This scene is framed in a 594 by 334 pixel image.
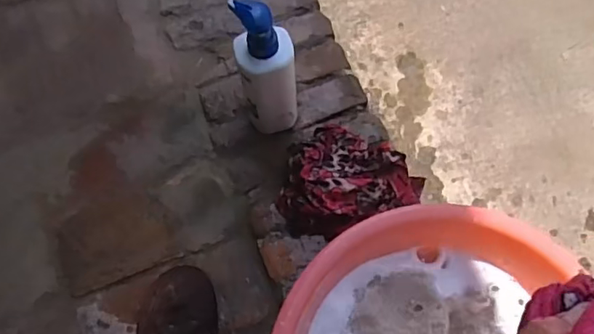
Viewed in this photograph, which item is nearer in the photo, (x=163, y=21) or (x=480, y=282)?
(x=480, y=282)

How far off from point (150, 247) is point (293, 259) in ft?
0.635

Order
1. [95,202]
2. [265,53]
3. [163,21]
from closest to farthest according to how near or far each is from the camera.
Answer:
1. [265,53]
2. [95,202]
3. [163,21]

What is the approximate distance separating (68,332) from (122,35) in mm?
436

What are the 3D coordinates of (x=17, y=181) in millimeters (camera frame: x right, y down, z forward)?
(-389, 21, 780)

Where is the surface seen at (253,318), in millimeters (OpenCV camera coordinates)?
(-56, 194, 713)

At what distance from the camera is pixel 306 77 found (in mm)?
822

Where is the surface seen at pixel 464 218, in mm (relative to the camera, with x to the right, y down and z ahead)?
(185, 57, 615)

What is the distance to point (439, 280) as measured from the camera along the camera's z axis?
0.672m

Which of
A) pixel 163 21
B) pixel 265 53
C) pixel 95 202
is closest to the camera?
pixel 265 53

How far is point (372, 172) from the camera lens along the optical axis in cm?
70.3

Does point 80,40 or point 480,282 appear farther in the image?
point 80,40

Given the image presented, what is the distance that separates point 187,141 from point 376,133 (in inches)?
10.68

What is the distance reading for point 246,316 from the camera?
0.714 metres

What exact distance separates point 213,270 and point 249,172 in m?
0.144

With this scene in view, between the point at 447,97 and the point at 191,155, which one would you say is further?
the point at 447,97

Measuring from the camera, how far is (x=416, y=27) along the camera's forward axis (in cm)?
92.7

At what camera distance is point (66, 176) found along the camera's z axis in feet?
2.587

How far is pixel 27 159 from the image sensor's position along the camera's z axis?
794 mm

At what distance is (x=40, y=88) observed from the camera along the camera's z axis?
835 mm

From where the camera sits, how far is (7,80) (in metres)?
0.840

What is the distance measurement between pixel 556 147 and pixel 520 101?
0.298 ft

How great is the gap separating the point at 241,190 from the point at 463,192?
0.337 meters
